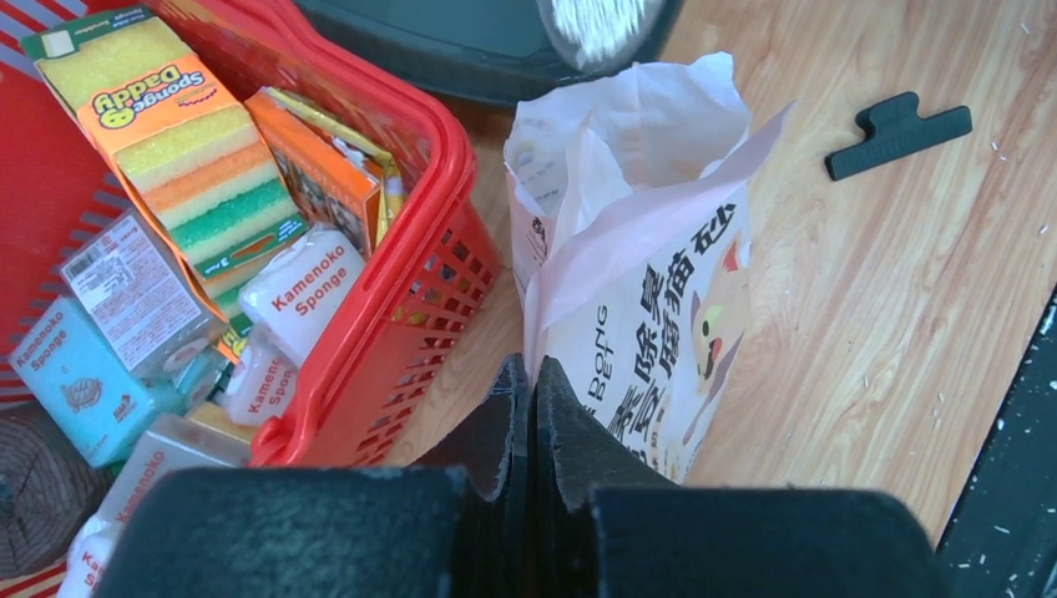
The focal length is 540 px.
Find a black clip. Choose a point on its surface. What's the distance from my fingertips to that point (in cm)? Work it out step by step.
Where the fingertips would meet: at (533, 367), depth ≈ 14.9 cm
Black clip: at (904, 133), depth ≈ 39.0 cm
Ahead = object depth − fingertip depth = 39.0 − 14.9 = 24.1 cm
Right of the fingertips ≈ 26.9 cm
Down from the fingertips ≈ -14.2 cm
Distance = √(ahead² + right² + down²) = √(24.1² + 26.9² + (-14.2)²) = 38.8 cm
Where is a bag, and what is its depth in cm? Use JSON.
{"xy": [632, 155], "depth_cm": 21.5}
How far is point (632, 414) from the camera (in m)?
0.219
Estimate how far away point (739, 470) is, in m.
0.402
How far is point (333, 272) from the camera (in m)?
0.322
